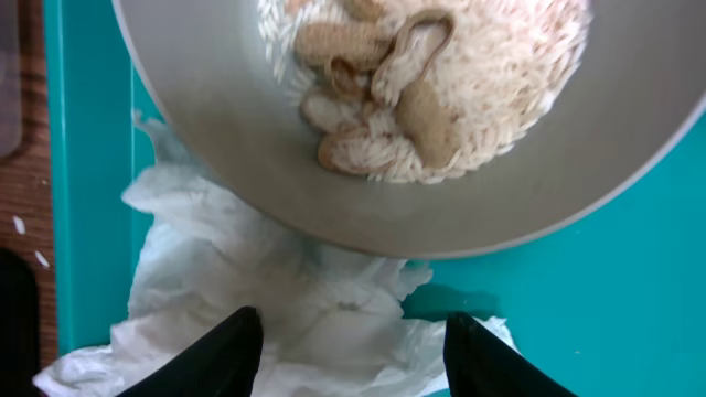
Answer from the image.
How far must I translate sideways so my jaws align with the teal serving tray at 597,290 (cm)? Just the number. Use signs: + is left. -8.6
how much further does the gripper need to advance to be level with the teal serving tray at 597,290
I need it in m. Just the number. 0.027
